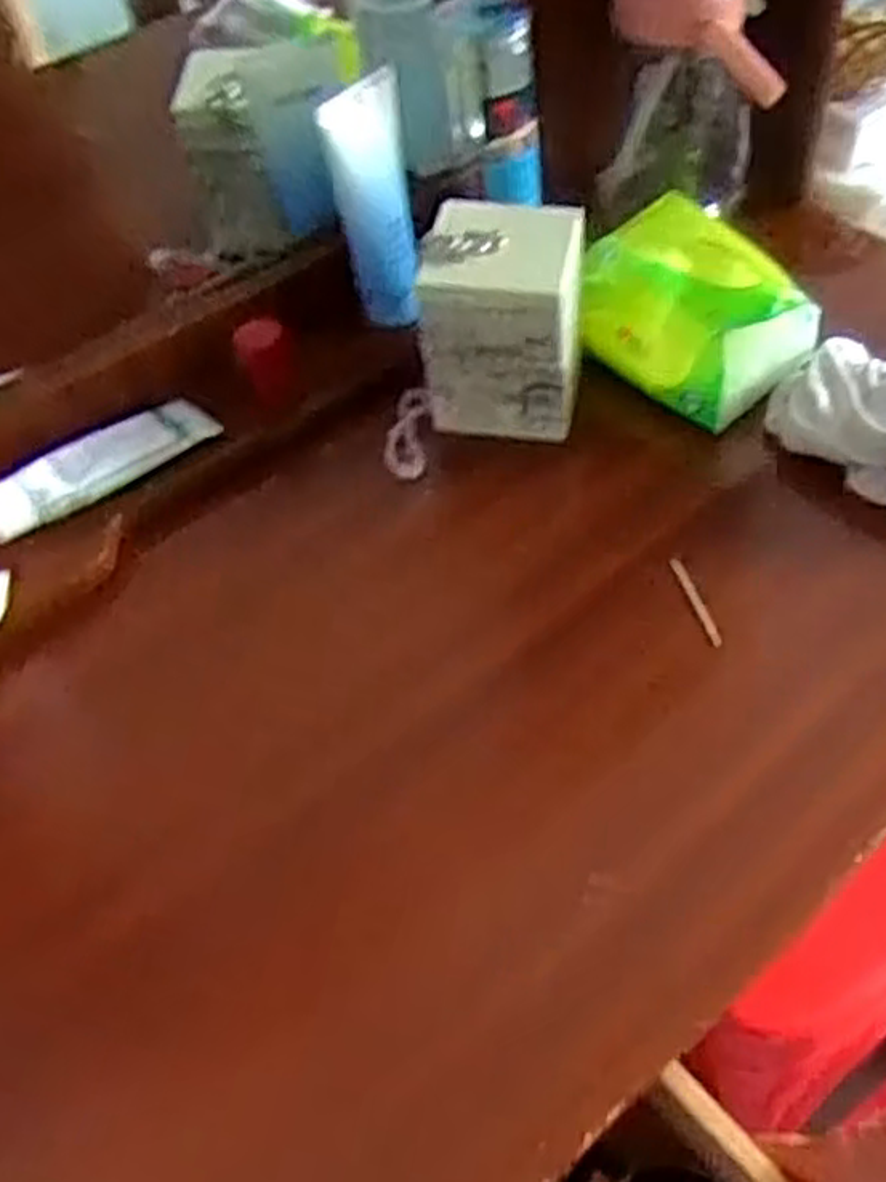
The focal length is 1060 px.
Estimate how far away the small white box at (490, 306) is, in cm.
62.9
